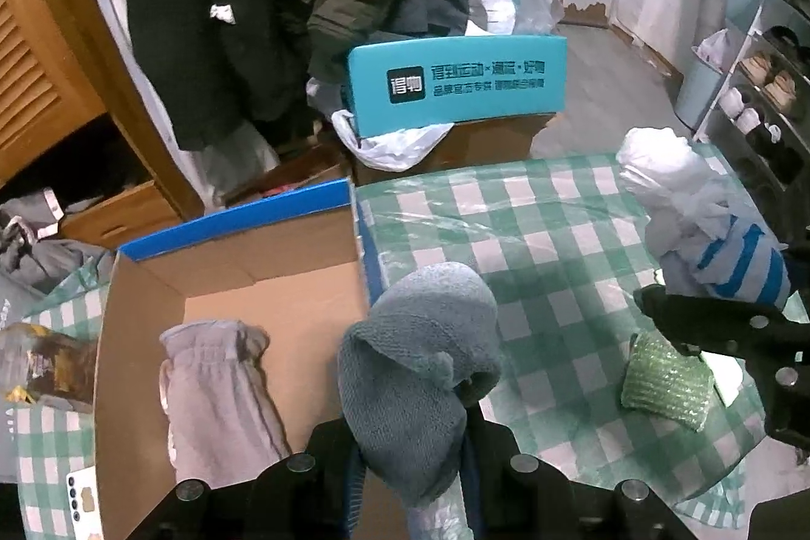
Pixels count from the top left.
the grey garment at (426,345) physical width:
39 mm
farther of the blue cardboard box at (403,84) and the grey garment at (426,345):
The blue cardboard box
